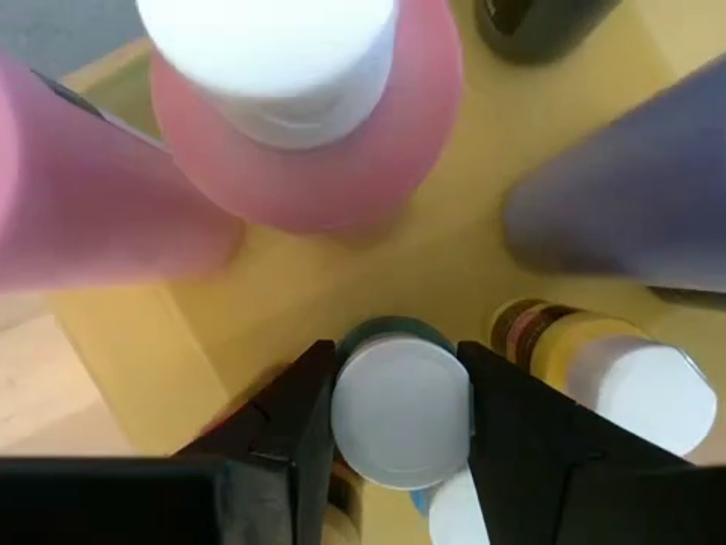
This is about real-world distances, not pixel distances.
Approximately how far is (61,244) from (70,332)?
7.0 centimetres

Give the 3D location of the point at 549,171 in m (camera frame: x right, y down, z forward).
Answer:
(0.061, -0.033, 0.162)

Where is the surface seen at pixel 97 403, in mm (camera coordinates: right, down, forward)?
(-120, 59, 216)

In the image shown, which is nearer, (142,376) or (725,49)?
(142,376)

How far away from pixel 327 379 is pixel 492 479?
33mm

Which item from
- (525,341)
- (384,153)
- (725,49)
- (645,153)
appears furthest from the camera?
(725,49)

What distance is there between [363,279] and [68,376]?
0.140 meters

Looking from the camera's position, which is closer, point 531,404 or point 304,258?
point 531,404

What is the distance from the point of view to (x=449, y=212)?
8.30 inches

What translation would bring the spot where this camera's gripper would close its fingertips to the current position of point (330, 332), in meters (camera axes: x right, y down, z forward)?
(-0.021, 0.006, 0.103)

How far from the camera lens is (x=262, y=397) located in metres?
0.076

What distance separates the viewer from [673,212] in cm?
9.7

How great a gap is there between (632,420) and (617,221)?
0.046 metres

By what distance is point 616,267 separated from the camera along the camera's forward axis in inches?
5.23

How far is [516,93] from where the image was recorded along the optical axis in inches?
8.25

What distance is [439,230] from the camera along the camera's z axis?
0.211 m

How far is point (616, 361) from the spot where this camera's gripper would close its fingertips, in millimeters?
51

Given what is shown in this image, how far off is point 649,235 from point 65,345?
0.228 metres

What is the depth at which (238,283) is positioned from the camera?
0.213 m

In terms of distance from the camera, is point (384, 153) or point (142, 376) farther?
point (142, 376)

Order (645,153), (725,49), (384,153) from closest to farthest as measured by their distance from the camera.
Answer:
(384,153)
(645,153)
(725,49)

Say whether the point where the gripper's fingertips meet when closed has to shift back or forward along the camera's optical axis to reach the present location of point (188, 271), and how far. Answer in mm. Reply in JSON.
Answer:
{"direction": "forward", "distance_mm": 68}

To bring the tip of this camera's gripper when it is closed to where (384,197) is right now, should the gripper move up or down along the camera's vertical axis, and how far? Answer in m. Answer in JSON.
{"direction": "up", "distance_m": 0.032}

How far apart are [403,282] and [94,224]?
0.445ft

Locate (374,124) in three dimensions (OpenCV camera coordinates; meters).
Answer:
(0.002, -0.021, 0.071)

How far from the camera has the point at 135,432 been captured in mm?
149

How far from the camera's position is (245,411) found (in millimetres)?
71
